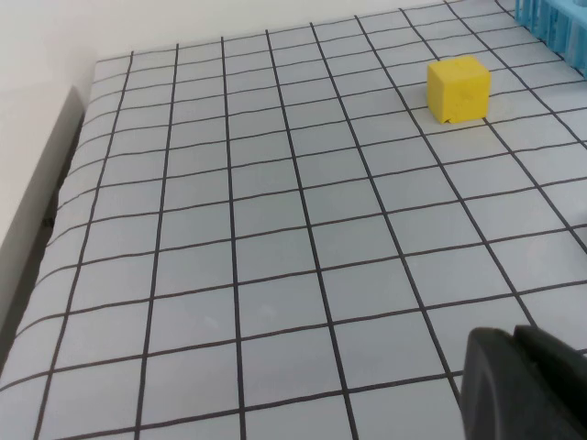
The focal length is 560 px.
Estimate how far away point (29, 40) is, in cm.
63.2
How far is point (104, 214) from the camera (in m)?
0.405
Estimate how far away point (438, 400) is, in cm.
26.2
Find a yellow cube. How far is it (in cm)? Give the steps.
Location: (459, 82)
Edge pixels: (459, 58), (459, 121)
Apparent size = 121 - 58 = 63 px
Real size ≈ 5.0 cm
Distance = focal length × real size / apparent size = 560 × 5.0 / 63 = 44.4 cm
